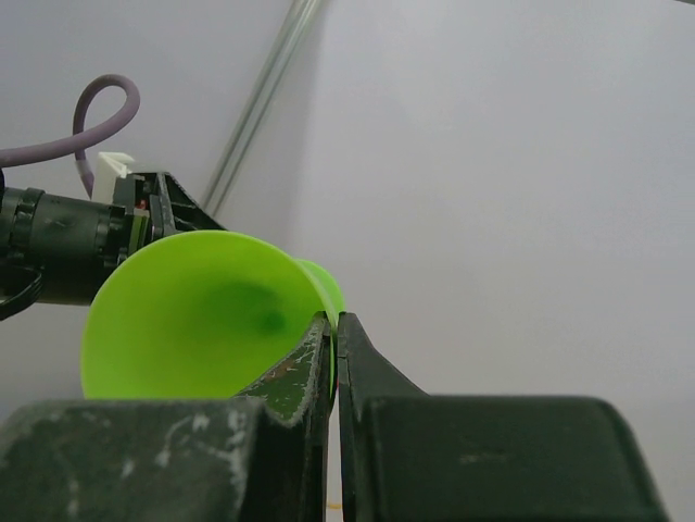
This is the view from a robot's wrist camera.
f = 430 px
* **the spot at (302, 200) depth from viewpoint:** 74 centimeters
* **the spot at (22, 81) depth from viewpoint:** 49 centimeters
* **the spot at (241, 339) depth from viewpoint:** 19 centimeters
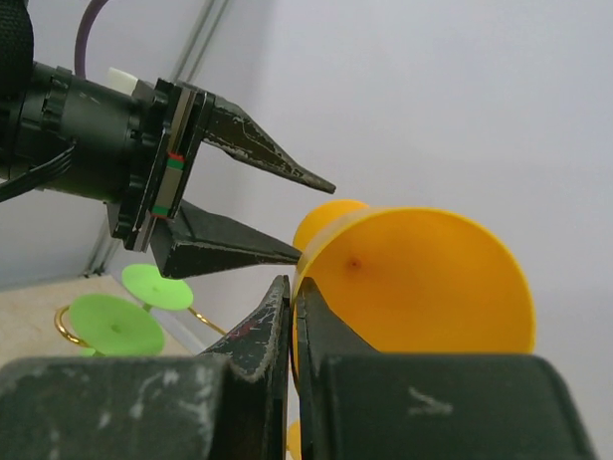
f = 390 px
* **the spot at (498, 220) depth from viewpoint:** 55 centimeters
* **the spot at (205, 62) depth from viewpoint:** 73 centimeters
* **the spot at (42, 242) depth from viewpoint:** 71 centimeters
